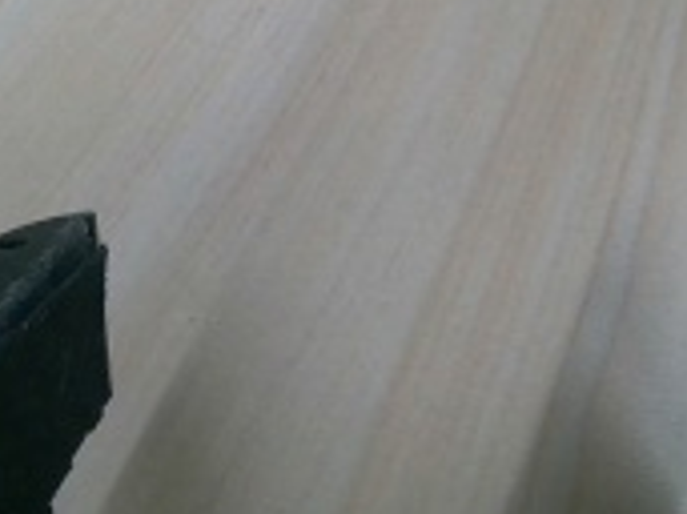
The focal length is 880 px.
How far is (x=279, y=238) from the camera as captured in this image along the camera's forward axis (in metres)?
0.131

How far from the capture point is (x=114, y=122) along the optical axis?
0.136 meters

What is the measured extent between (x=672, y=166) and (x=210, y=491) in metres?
0.087

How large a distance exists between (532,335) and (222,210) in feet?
0.162

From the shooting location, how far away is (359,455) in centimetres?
12.0

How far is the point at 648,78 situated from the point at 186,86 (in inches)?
3.03

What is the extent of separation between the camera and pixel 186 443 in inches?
4.70

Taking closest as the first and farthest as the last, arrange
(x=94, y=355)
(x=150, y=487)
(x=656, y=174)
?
(x=94, y=355)
(x=150, y=487)
(x=656, y=174)

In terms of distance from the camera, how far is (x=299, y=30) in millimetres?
144

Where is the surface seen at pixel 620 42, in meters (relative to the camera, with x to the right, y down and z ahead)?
(0.048, -0.037, 0.147)

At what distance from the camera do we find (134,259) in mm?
128

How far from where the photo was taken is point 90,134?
0.444 feet

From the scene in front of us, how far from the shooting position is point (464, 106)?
0.141 metres

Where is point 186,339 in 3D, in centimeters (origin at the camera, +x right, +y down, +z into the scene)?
(-2.2, 1.1, 12.4)

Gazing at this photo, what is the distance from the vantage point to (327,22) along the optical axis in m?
0.145

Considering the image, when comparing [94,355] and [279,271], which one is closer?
[94,355]

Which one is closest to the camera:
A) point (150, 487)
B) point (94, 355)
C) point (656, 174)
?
point (94, 355)

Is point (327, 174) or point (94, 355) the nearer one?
point (94, 355)

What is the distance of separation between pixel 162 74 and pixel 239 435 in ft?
0.194

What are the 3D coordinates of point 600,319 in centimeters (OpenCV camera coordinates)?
(3.8, 0.9, 12.9)

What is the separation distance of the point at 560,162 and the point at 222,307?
58mm

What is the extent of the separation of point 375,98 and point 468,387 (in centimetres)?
4.9

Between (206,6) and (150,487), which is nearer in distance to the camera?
(150,487)
